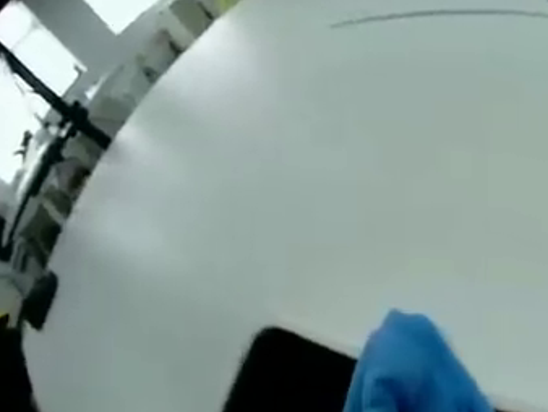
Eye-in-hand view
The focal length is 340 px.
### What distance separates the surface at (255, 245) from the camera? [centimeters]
It's roughly 22.4 cm from the lens.

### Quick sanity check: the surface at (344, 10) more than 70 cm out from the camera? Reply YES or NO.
NO

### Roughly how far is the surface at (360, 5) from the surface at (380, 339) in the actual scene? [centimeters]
roughly 40.8 cm

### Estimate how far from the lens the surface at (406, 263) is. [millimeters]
It's 156 mm away.

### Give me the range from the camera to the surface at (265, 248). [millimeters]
217 mm, roughly.

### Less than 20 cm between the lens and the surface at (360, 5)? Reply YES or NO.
NO

